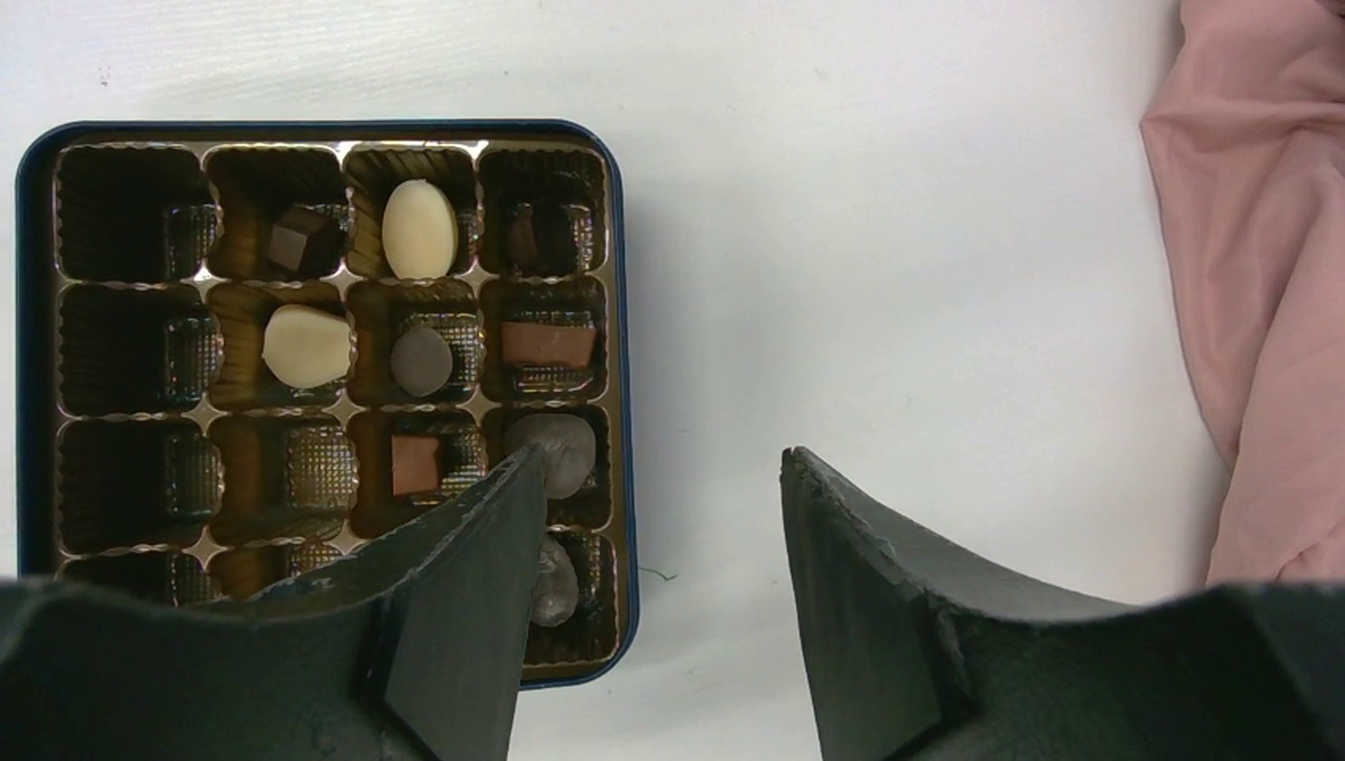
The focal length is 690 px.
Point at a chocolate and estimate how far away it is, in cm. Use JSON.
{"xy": [422, 355], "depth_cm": 25.1}
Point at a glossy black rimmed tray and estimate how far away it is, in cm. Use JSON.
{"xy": [208, 474], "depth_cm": 24.6}
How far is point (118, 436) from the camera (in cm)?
22.3
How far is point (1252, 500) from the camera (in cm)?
26.4
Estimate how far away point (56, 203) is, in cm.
20.9
